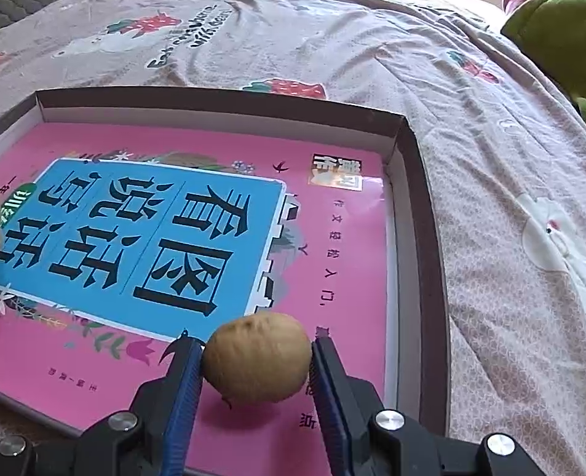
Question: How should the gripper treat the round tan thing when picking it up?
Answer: Grip it gently but firmly from both sides.

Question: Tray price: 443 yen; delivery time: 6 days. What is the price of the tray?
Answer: The tray's price is 443 yen.

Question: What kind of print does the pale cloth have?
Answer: Flowers and red strawberries.

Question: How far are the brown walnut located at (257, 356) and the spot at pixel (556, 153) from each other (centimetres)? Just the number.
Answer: 34.6

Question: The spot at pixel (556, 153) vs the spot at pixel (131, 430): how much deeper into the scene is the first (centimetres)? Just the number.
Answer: 22.6

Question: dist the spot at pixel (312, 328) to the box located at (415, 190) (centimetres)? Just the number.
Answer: 9.5

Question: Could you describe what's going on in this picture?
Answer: Dark gripper fingers are around a round, tan-brown object over a shallow tray or box lid with a dark rim. The tray's inside is pink with a blue panel of black Chinese-style characters. It rests on a pale, wrinkled cloth printed with flowers and strawberries.

